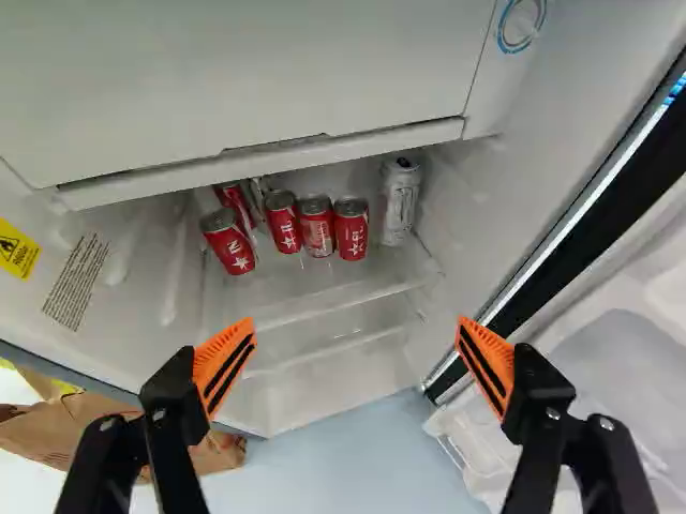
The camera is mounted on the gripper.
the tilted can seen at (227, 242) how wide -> 5.2 cm
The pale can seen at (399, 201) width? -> 4.7 cm
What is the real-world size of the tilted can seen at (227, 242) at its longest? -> 10.8 cm
